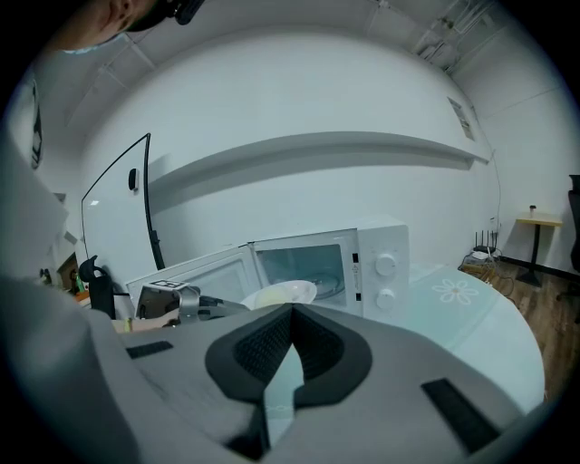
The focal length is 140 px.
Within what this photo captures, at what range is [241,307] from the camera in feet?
0.748

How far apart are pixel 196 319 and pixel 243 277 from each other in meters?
0.285

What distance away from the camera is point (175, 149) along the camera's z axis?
23.57 inches

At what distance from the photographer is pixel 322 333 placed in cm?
6.7

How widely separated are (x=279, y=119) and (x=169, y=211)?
926 mm

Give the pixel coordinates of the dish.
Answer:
(283, 293)

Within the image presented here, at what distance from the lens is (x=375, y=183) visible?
792 mm

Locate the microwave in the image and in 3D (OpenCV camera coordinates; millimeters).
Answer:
[381, 264], at (174, 60, 236)

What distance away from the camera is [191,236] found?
2.587 feet

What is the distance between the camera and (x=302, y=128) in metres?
0.611

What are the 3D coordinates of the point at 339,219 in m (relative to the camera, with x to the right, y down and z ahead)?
(0.290, -0.082, 0.802)

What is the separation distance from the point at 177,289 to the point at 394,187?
1.170 m

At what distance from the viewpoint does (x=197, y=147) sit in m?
0.603

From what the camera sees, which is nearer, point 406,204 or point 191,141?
point 191,141

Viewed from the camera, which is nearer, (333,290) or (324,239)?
(324,239)

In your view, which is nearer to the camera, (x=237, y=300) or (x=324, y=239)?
(x=324, y=239)

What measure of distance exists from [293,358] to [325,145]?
100.2cm

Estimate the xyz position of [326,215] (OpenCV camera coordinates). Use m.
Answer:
(0.210, -0.108, 0.798)

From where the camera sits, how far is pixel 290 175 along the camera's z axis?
77.5 cm
